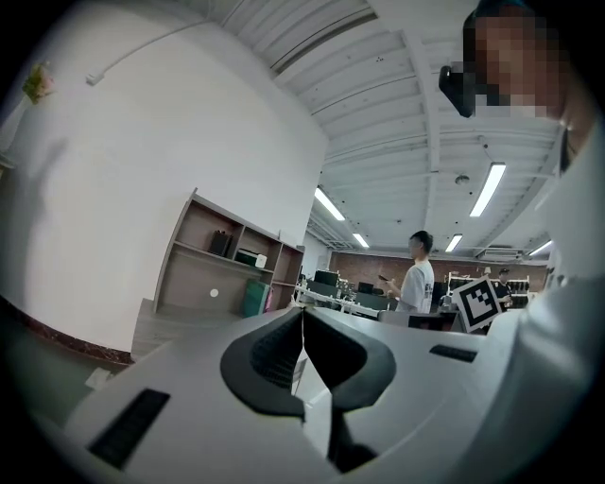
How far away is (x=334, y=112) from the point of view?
1.37 metres

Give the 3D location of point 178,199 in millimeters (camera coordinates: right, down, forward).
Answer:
(-651, -206, 596)

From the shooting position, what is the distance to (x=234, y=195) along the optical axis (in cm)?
84.4

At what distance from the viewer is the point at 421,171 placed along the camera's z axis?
68.11 inches

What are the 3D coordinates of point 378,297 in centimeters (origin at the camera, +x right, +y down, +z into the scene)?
(144.2, 110.6, 240.7)

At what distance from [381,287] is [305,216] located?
5091 mm

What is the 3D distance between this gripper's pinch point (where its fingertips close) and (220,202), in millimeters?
878

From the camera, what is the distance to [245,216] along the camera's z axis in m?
0.91

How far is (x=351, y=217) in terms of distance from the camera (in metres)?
3.88

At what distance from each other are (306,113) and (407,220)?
132.36 inches

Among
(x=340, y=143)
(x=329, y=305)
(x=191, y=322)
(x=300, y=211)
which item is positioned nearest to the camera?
(x=191, y=322)

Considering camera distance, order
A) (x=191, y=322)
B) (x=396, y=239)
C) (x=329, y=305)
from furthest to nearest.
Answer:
(x=396, y=239), (x=329, y=305), (x=191, y=322)

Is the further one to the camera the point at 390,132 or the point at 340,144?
the point at 340,144

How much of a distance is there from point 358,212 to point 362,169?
1.49 metres

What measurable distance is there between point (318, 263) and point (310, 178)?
4.34 m

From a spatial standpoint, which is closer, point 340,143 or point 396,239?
point 340,143

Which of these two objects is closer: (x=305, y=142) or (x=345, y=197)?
(x=305, y=142)

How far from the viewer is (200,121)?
0.61 metres

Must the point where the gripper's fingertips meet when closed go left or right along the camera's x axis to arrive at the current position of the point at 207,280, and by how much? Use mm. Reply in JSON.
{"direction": "left", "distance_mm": 561}

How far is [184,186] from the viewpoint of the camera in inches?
24.18

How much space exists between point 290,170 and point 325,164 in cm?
136.0

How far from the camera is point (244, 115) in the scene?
0.82 metres

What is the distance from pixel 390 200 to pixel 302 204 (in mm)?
2344

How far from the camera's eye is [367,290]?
15.203 feet

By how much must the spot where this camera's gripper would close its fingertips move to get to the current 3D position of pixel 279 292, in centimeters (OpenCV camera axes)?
(-20.2, 39.8, 103.8)

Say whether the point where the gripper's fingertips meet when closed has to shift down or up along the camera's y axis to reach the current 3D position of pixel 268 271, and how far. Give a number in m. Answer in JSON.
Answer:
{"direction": "down", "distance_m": 0.164}

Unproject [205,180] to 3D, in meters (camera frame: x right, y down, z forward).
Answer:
(-0.557, -0.340, 0.696)
